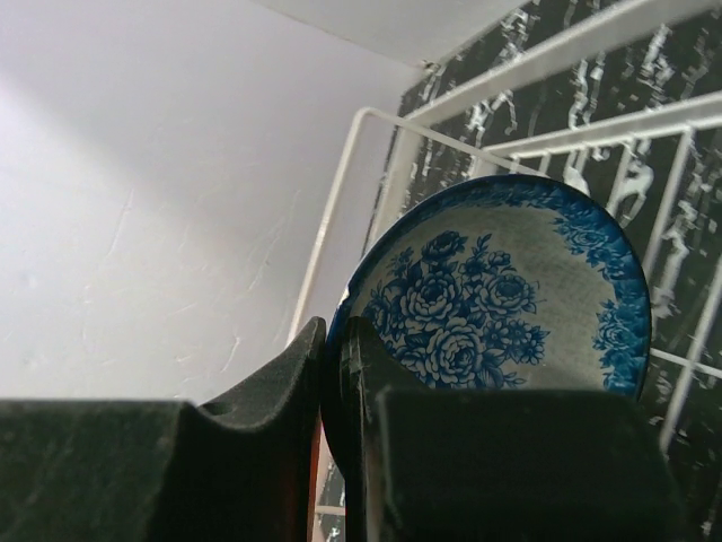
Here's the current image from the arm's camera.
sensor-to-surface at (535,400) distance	34 mm
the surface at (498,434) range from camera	32 mm
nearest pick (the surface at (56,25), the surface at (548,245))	the surface at (548,245)
